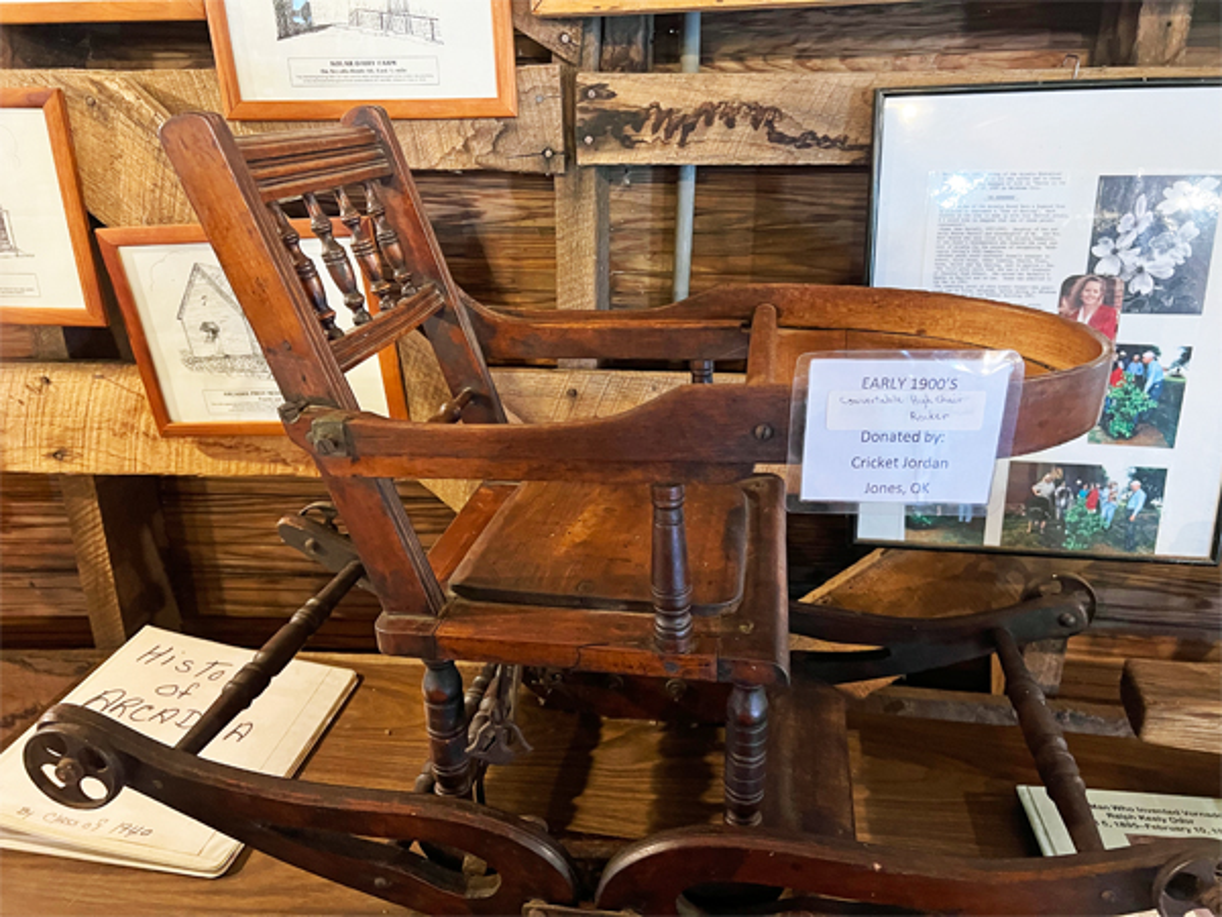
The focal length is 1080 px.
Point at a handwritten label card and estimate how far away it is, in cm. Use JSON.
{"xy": [905, 426], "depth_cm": 69.1}
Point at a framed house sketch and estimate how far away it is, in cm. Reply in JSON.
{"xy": [216, 335], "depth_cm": 119.1}
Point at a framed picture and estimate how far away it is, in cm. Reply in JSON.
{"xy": [1090, 263], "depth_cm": 103.3}
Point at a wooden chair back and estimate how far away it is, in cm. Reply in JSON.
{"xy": [304, 306], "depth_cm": 75.6}
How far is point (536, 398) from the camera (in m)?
1.180
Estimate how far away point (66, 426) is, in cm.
122.9
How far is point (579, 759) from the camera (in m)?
1.151
